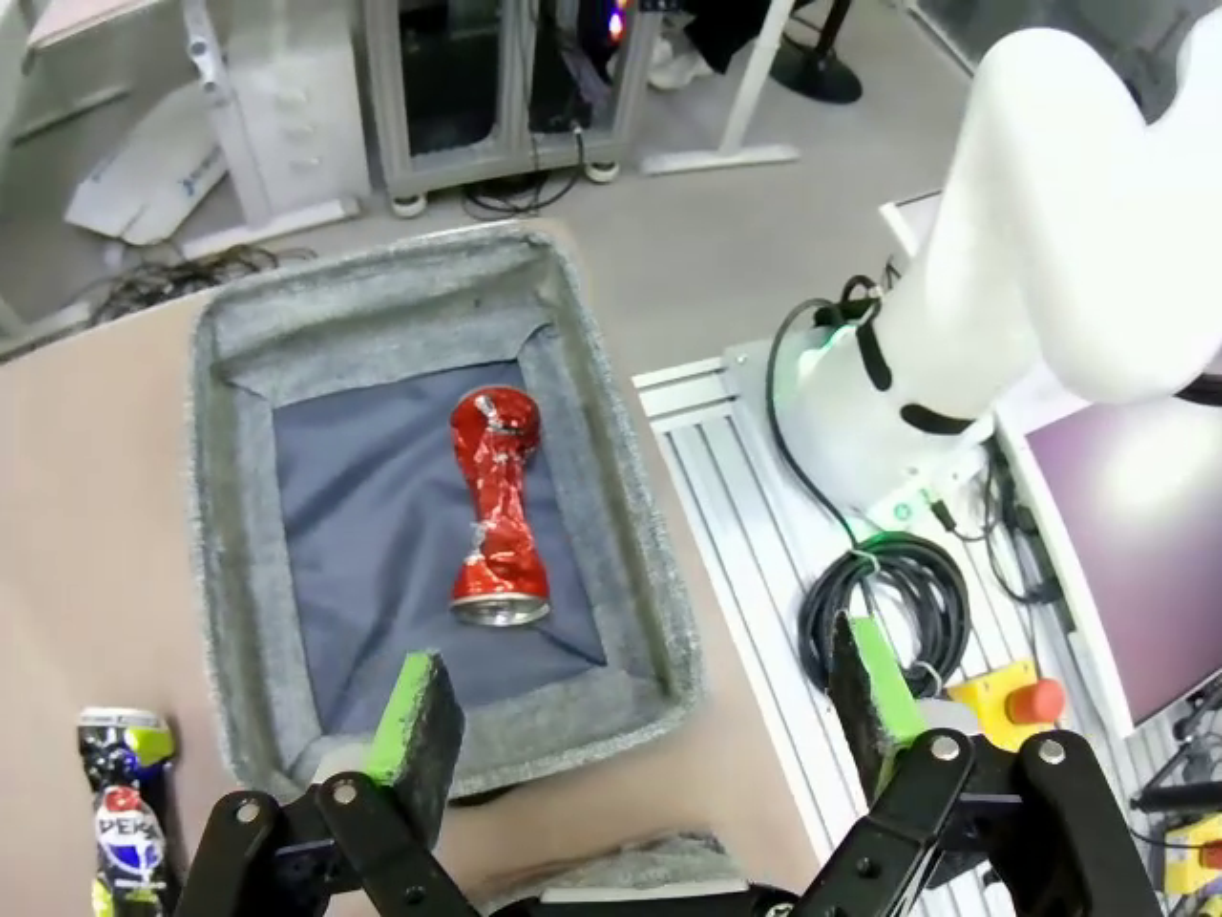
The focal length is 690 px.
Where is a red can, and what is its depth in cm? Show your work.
Pixel: (497, 507)
Edge pixels: (500, 386), (500, 625)
Apparent size = 625 − 386 = 239 px
Physical size ≈ 13.3 cm
Distance = focal length × physical size ÷ apparent size = 690 × 13.3 ÷ 239 = 38.4 cm
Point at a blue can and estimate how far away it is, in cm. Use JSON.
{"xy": [117, 841], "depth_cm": 25.3}
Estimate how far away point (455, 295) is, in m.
0.413
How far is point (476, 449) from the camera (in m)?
0.376
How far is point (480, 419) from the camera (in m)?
0.380
